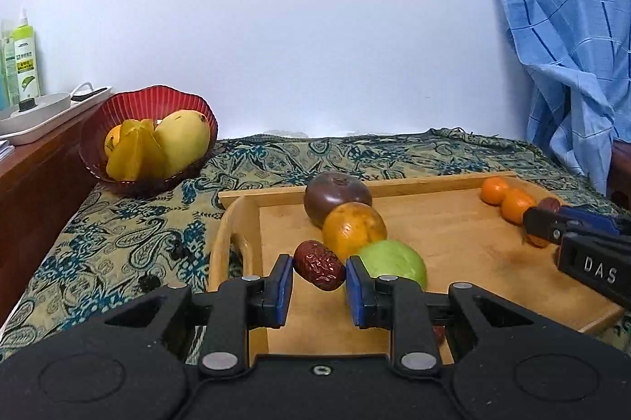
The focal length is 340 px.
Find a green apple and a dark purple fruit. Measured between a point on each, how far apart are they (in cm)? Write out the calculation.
Green apple: pixel (396, 263), depth ≈ 21.1 cm
Dark purple fruit: pixel (337, 195), depth ≈ 31.0 cm
Difference across the image ≈ 5.3 cm
Depth difference = 31.0 − 21.1 = 9.9 cm
Straight-line distance = √(difference across the image² + depth difference²) = √(5.3² + 9.9²) = 11.2 cm
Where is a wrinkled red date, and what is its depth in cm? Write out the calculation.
Pixel: (319, 272)
Opposite edges: (307, 281), (331, 251)
Size in the image = √((331 − 307)² + (281 − 251)²) = 38 px
Actual size ≈ 1.8 cm
Distance from the camera = focal length × actual size ÷ size in the image = 340 × 1.8 ÷ 38 = 16.1 cm
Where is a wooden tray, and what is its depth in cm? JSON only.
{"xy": [459, 254], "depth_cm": 29.6}
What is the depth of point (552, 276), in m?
0.26
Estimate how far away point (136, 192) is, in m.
0.41
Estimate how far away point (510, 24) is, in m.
0.62
